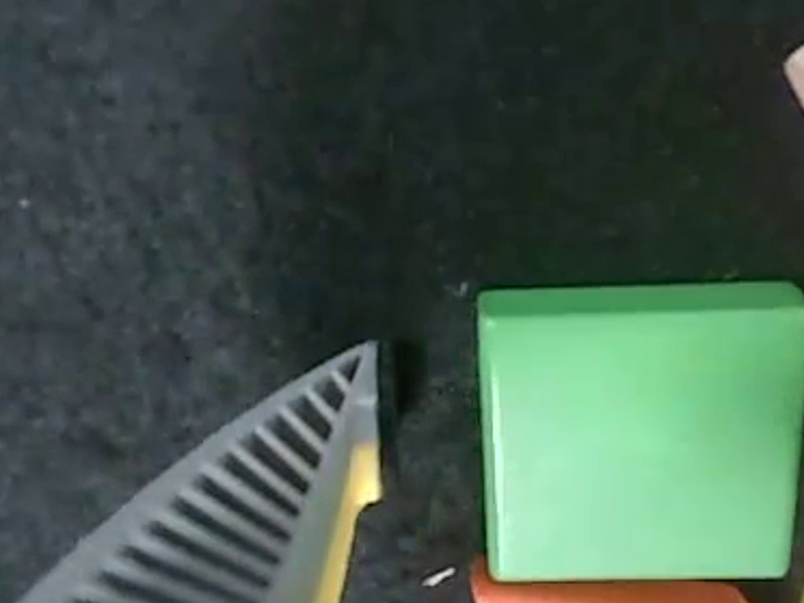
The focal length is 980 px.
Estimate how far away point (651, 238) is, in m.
0.109
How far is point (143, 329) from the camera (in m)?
0.115
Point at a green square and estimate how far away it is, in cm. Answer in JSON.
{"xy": [642, 407], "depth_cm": 10.9}
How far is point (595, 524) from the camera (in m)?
0.115
